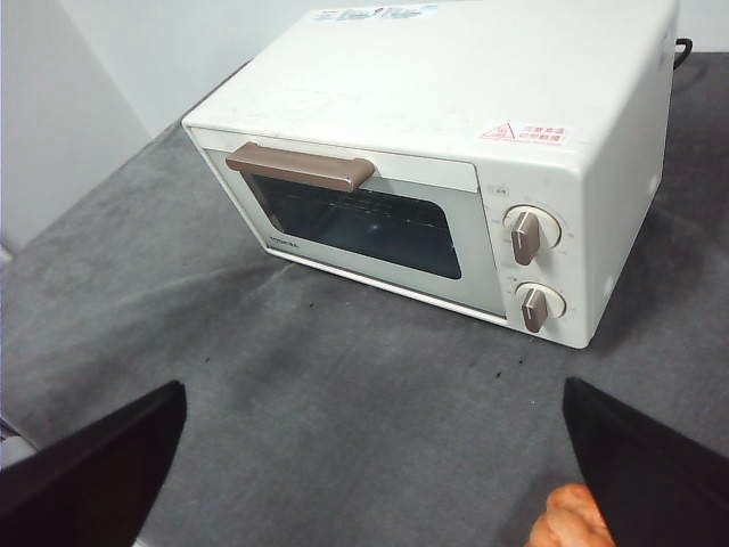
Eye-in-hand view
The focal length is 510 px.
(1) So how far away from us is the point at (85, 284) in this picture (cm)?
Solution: 71.3
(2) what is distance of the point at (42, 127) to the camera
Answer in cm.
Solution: 135.5
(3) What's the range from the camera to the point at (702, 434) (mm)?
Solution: 357
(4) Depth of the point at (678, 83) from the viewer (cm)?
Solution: 61.3
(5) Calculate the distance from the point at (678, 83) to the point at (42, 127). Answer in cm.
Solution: 144.7
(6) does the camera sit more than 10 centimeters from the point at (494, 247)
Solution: Yes.
